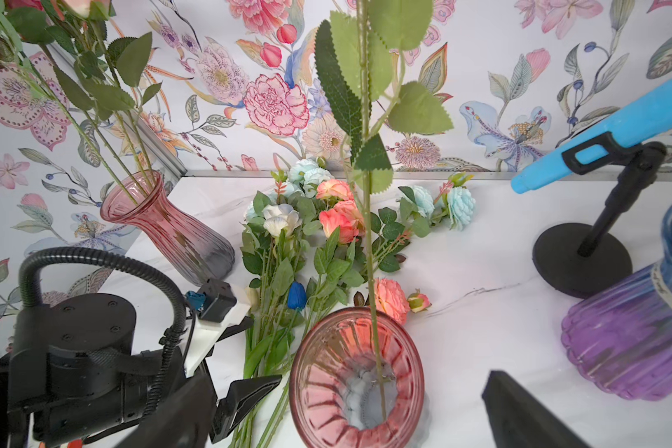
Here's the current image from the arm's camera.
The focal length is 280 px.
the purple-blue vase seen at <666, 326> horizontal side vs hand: Right.
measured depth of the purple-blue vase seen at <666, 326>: 23.5 cm.
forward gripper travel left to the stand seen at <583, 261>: 27.2 cm.
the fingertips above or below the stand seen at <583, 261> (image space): Below.
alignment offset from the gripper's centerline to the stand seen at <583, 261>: 32.9 cm right, 11.3 cm down.
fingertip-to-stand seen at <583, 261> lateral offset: 32.9 cm right.
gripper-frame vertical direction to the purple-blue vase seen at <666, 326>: Down.
